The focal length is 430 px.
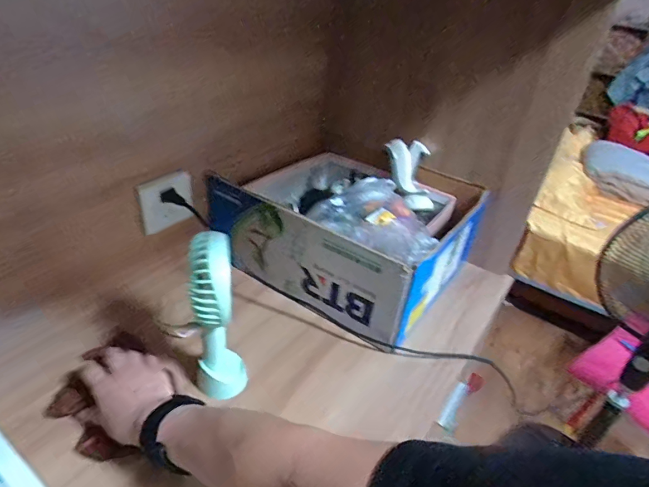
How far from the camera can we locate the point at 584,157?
2.319m

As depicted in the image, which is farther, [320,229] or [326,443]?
[320,229]

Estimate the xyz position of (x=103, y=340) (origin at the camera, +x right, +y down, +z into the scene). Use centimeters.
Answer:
(-31.9, 13.9, 61.8)

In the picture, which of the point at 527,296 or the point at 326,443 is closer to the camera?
the point at 326,443

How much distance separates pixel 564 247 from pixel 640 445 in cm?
74.4

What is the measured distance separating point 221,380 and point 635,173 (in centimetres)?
232.8

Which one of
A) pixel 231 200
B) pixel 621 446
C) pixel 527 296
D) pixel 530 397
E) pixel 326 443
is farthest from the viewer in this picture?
pixel 527 296

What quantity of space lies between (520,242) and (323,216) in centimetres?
138.8

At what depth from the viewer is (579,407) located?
1.433 metres

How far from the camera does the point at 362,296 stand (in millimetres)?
609

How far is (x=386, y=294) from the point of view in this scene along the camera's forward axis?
586 mm

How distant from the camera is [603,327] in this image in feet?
6.037

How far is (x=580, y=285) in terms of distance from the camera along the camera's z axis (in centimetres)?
180.3

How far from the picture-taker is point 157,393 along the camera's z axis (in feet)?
1.517

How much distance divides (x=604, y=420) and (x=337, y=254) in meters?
1.339

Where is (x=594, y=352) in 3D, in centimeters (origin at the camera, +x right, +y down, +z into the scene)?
(88.2, 35.5, 140.0)

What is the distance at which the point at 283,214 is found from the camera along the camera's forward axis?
2.071ft

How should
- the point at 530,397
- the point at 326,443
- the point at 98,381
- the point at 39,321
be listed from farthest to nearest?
the point at 530,397, the point at 39,321, the point at 98,381, the point at 326,443

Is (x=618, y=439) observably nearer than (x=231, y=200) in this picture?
No

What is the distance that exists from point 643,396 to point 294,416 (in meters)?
1.286

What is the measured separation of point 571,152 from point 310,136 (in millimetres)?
1996

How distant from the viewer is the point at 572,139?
2.358 m

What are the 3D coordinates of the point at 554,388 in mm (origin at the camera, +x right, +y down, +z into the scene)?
(891, 563, 1665)
